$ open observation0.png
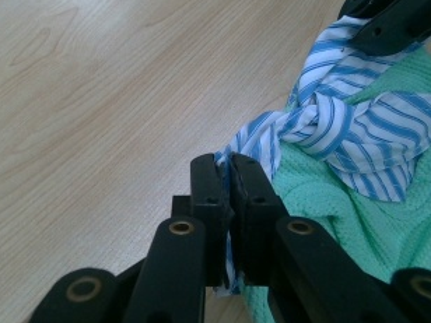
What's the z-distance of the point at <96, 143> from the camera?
0.168 m

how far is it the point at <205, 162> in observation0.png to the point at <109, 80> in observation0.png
0.116 m

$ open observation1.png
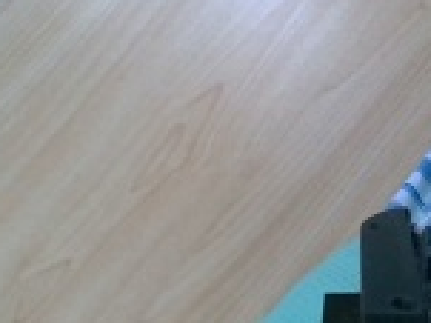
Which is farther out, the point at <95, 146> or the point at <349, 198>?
the point at <95, 146>

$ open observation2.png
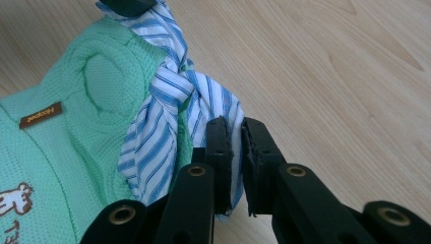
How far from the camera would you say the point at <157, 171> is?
0.098 m

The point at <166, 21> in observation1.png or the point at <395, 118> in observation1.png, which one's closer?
the point at <395, 118> in observation1.png

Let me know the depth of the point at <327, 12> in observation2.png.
0.194 m

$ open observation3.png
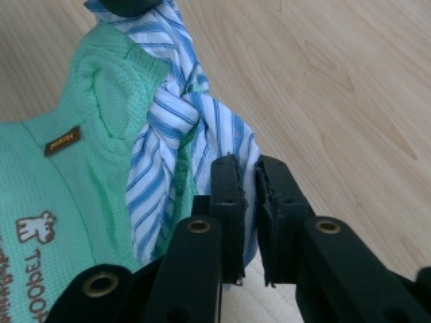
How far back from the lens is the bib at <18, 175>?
0.203 m

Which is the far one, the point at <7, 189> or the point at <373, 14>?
the point at <373, 14>

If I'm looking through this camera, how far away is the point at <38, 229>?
0.190 m

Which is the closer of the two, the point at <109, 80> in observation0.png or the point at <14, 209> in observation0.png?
the point at <14, 209> in observation0.png

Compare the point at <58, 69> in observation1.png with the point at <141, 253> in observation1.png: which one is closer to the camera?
the point at <141, 253> in observation1.png

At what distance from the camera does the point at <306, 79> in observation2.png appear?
0.175 m

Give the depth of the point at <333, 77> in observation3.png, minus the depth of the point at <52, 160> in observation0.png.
0.079 m

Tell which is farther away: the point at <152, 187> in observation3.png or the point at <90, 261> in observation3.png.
the point at <90, 261> in observation3.png

